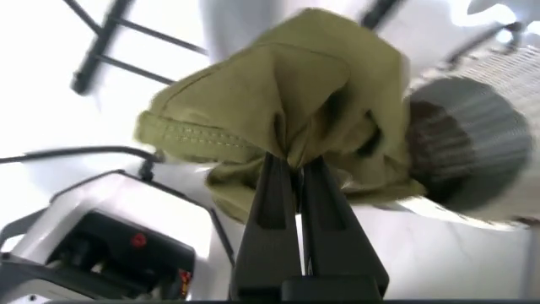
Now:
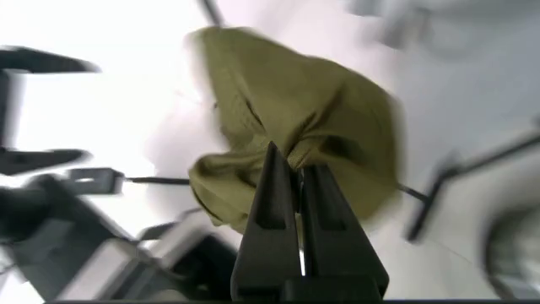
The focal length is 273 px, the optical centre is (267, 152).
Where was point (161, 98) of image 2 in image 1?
out of view
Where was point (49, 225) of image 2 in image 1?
out of view
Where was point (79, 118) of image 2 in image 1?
out of view
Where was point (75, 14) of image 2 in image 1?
out of view
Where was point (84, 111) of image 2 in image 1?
out of view
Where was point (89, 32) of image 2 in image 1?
out of view
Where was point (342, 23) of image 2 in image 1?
out of view
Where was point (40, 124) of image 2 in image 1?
out of view
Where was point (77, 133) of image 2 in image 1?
out of view
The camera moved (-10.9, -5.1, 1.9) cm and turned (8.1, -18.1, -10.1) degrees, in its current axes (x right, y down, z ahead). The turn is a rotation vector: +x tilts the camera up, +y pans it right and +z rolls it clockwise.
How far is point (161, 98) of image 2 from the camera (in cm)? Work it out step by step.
Match in image 1: out of view, so can't triangulate
Estimated depth ≈ 112.5 cm
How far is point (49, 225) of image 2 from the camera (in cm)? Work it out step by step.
Match in image 1: out of view, so can't triangulate
Estimated depth ≈ 46.8 cm
